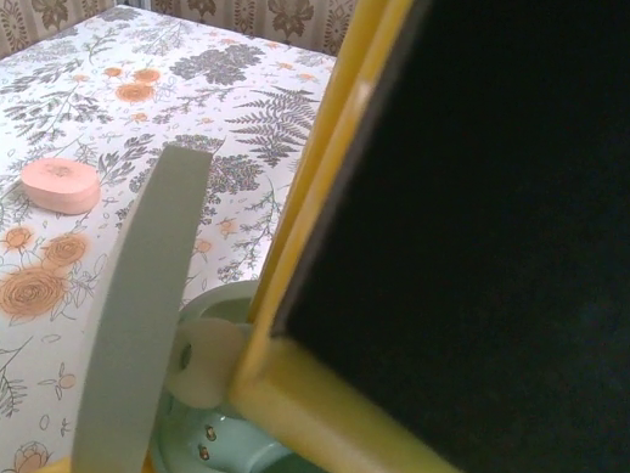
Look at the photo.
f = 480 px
1. Please estimate the real-world length of the pink case, taking its longest visible dimension. Reply in plain English.
My estimate is 5.9 centimetres.
2. Determine whether the pink case is wider than 7 centimetres.
no
